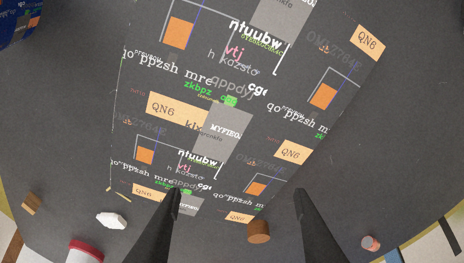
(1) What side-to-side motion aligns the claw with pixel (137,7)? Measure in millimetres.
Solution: 59 to the left
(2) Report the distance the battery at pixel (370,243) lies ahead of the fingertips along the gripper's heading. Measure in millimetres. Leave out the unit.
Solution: 45
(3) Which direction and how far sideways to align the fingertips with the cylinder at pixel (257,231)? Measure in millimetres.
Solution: 28 to the right
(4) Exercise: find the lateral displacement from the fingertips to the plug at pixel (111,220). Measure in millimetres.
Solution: 168 to the left
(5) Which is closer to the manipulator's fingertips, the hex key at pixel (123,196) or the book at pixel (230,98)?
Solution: book
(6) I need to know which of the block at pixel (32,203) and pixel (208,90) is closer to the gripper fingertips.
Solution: pixel (208,90)
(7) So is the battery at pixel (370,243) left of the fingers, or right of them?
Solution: right
